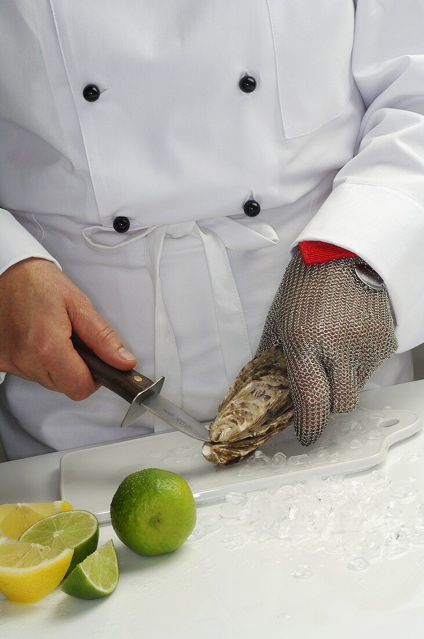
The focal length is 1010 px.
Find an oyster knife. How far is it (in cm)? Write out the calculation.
Location: (140, 394)
Endpoints: (71, 338), (206, 439)
Size in pixels = sqrt((206 - 71)^2 + (439 - 338)^2) = 169 px
True size: about 13.9 cm
Distance from the camera = focal length * true size / size in pixels = 1010 * 13.9 / 169 = 83.1 cm
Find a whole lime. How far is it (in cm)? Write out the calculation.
Location: (153, 511)
Endpoints: (140, 554), (166, 470)
Size in pixels = sqrt((166 - 140)^2 + (554 - 470)^2) = 88 px
True size: about 6.2 cm
Distance from the camera = focal length * true size / size in pixels = 1010 * 6.2 / 88 = 71.2 cm
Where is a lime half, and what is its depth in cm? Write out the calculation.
Location: (66, 534)
Endpoints: (23, 532), (98, 535)
Size in pixels = sqrt((98 - 23)^2 + (535 - 532)^2) = 75 px
True size: about 5.4 cm
Distance from the camera = focal length * true size / size in pixels = 1010 * 5.4 / 75 = 72.7 cm
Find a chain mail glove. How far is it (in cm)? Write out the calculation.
Location: (327, 337)
Endpoints: (312, 442), (333, 261)
Size in pixels = sqrt((333 - 312)^2 + (442 - 261)^2) = 182 px
True size: about 14.8 cm
Distance from the camera = focal length * true size / size in pixels = 1010 * 14.8 / 182 = 82.1 cm
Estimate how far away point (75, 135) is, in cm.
89.8
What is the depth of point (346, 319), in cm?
81.2
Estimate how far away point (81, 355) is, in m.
0.871
